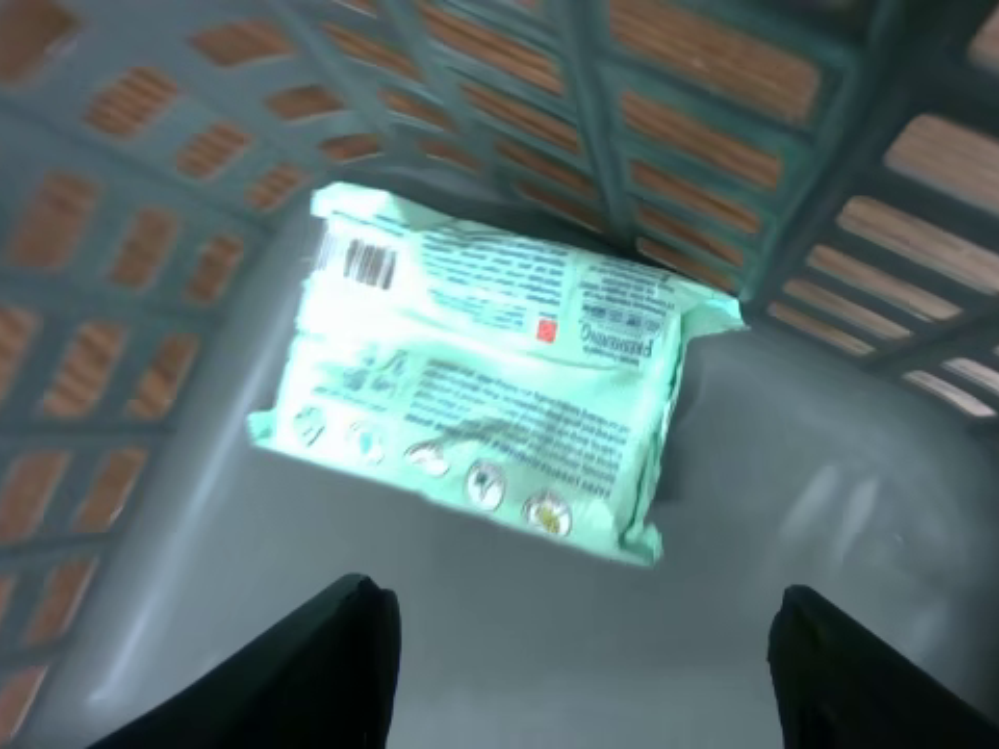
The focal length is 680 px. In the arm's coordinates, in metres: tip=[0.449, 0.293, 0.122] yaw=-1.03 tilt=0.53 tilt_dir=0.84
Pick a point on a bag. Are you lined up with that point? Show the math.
Bag: pixel (485, 363)
Spot straight below the gripper: (624, 527)
Error right in the image ~ -0.038 m
Error up in the image ~ 0.042 m
Image right, in the arm's axes = (cos(yaw), sin(yaw)) = (cos(-1.03), sin(-1.03)) = (0.515, -0.857)
Image up, in the arm's axes = (-sin(yaw), cos(yaw)) = (0.857, 0.515)
Move = error right * image right + error up * image up = -0.038 * (0.515, -0.857) + 0.042 * (0.857, 0.515) = (0.016, 0.054) m
Goal = tip + move = (0.449, 0.293) + (0.016, 0.054) = (0.465, 0.347) m
Distance to move = sqrt(0.016**2 + 0.054**2) = 0.056 m
Lined up (within 0.02 m)? 0.056 >= 0.02, so no
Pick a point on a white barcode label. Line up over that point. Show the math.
White barcode label: pixel (356, 259)
Spot straight below the gripper: (624, 527)
Error right in the image ~ -0.077 m
Error up in the image ~ 0.071 m
Image right, in the arm's axes = (cos(yaw), sin(yaw)) = (cos(-1.03), sin(-1.03)) = (0.515, -0.857)
Image up, in the arm's axes = (-sin(yaw), cos(yaw)) = (0.857, 0.515)
Move = error right * image right + error up * image up = -0.077 * (0.515, -0.857) + 0.071 * (0.857, 0.515) = (0.021, 0.103) m
Goal = tip + move = (0.449, 0.293) + (0.021, 0.103) = (0.470, 0.396) m
Distance to move = sqrt(0.021**2 + 0.103**2) = 0.105 m
Already lined up (within 0.02 m)? 0.105 >= 0.02, so no
